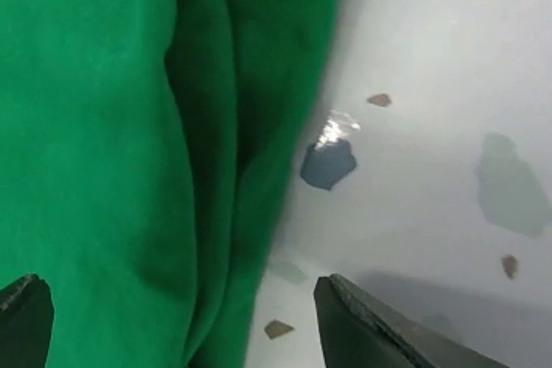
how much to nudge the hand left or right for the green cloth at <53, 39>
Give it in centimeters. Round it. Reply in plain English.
The lateral offset of the green cloth at <53, 39> from the gripper fingertips is 3 centimeters to the left.

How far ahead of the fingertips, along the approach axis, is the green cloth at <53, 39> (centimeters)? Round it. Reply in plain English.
The approach-axis offset between the TCP and the green cloth at <53, 39> is 4 centimeters.

